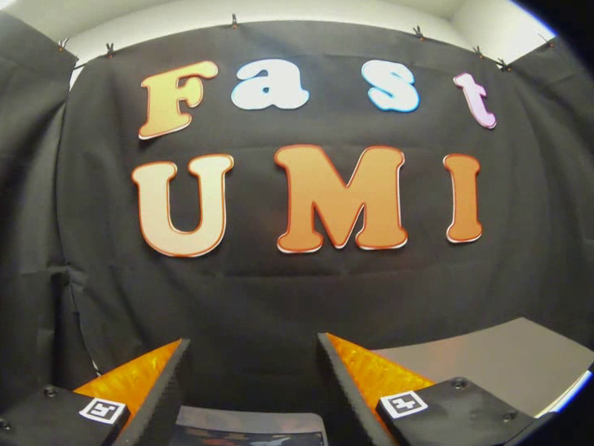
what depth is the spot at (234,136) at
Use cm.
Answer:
72.1cm
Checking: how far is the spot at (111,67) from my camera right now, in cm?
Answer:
73.3cm
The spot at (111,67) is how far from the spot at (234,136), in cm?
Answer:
74.8cm
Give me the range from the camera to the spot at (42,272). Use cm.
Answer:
54.6cm
